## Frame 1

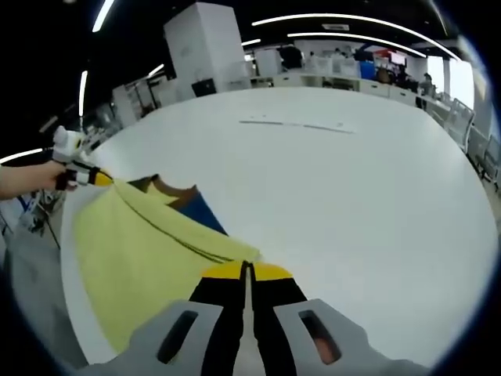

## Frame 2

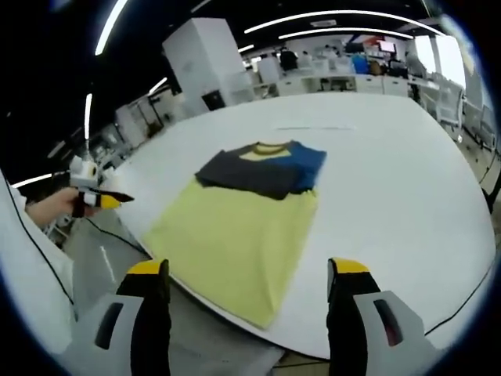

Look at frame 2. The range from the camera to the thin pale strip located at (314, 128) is 51 cm.
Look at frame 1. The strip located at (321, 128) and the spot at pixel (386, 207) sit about 23 cm from each other.
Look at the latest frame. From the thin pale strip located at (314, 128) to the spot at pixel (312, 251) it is 44 cm.
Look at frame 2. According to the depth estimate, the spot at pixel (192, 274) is 25 cm from the camera.
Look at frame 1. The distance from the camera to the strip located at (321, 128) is 32 cm.
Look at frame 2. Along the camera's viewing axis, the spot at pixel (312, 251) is 21 cm out.
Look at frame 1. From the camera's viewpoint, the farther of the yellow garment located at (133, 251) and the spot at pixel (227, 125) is the spot at pixel (227, 125).
